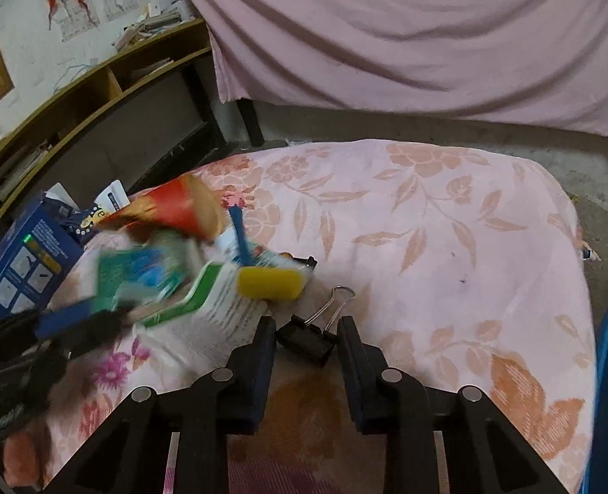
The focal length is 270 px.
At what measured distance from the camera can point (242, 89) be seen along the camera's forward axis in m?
0.966

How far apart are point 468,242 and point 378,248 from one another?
53mm

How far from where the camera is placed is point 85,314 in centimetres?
11.5

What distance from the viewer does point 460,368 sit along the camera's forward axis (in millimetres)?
91

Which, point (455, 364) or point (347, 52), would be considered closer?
point (455, 364)

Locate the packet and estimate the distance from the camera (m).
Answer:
[142,276], 0.140 m

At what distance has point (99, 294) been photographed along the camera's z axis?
12.8cm

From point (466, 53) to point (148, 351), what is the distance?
3.082 feet

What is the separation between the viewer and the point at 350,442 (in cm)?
8.2

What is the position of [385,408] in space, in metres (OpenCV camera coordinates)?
(0.023, 0.046, 0.065)

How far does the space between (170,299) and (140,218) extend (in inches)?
1.97

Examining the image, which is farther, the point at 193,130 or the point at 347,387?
the point at 193,130

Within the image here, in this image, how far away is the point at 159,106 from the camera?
1.029 m

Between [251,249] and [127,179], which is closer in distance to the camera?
[251,249]

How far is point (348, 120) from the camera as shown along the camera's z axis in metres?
1.007

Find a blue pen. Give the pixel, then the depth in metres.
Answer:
[241, 238], 0.161 metres

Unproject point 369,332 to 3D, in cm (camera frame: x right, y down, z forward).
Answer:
(3.0, 3.9, 11.7)

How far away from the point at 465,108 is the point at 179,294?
895mm

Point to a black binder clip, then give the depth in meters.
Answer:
(307, 342), 0.110 meters

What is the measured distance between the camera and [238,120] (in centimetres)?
123.9
